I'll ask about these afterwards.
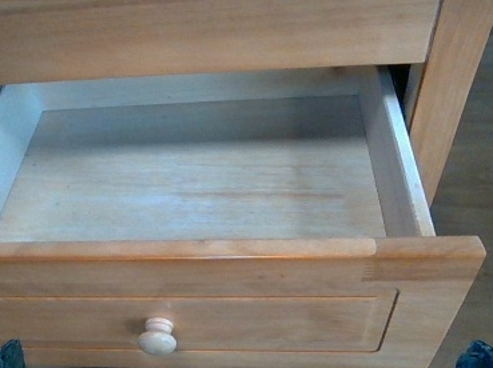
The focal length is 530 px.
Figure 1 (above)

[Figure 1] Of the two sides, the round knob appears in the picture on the left.
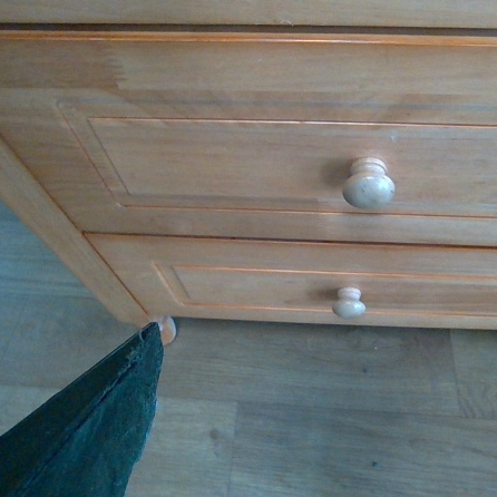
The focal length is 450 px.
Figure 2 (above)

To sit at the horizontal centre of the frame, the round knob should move left.
